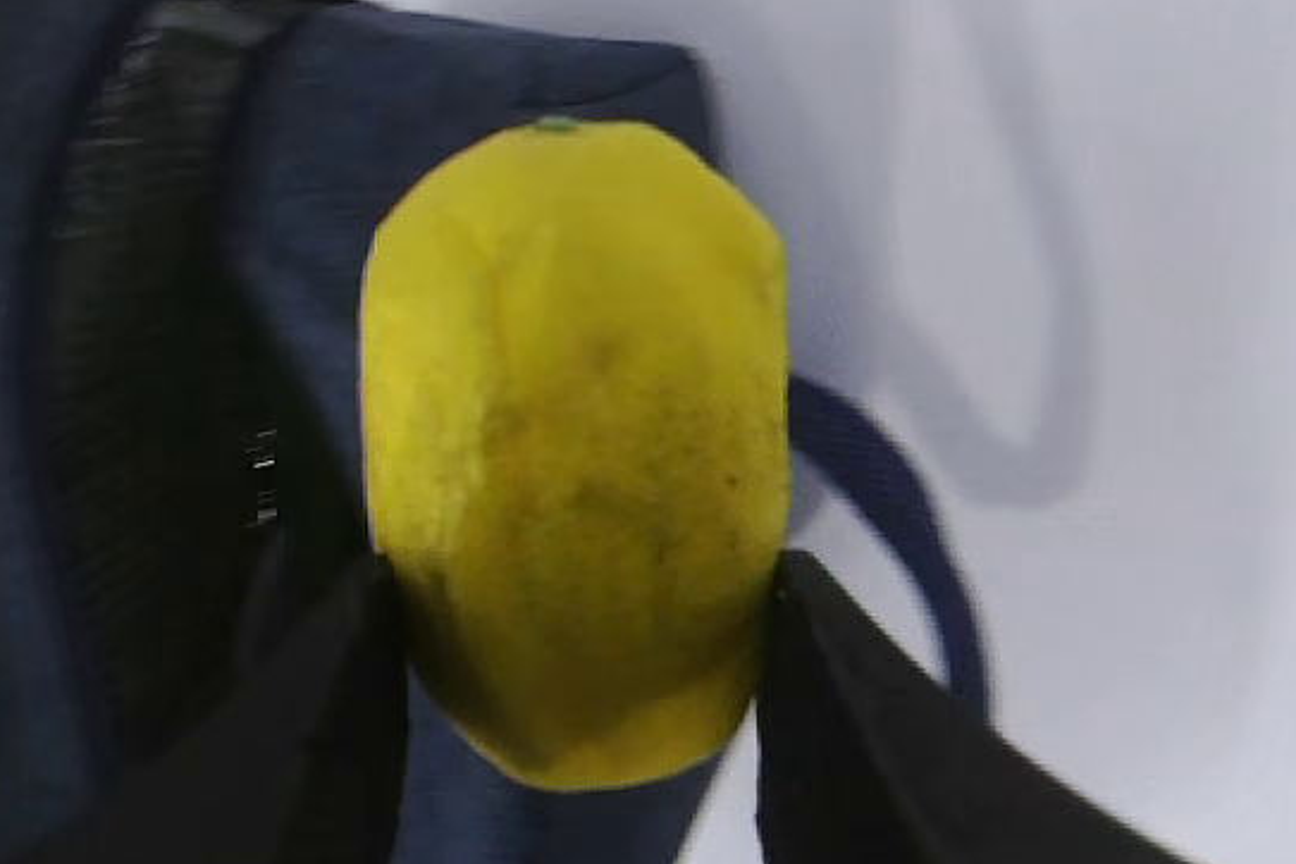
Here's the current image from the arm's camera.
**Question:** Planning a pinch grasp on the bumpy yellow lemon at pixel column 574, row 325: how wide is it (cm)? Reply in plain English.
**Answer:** The width across the bumpy yellow lemon at pixel column 574, row 325 works out to 4.1 cm.

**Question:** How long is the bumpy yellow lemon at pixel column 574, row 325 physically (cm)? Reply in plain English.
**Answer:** At full length, the bumpy yellow lemon at pixel column 574, row 325 measures close to 6.6 cm.

